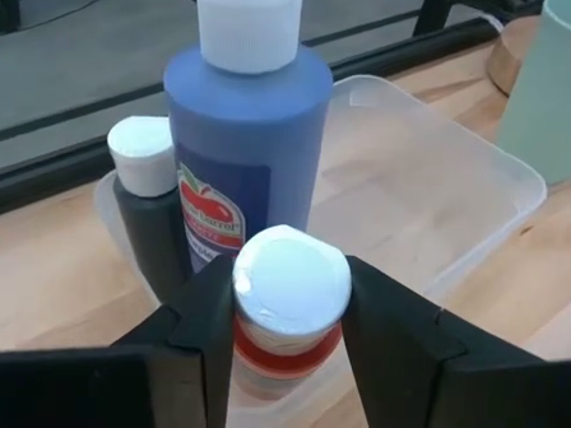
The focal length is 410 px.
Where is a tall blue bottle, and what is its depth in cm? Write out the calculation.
Pixel: (247, 83)
Edge pixels: (171, 124), (327, 101)
Span in pixels = √((327 - 171)² + (124 - 101)²) = 158 px
True span ≈ 4.2 cm
Distance from the camera = focal length · true span / span in pixels = 410 · 4.2 / 158 = 10.9 cm
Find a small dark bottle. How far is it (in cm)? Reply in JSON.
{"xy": [139, 136], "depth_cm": 15.4}
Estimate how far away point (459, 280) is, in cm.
22.5
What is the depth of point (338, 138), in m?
0.320
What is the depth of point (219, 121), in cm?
10.5
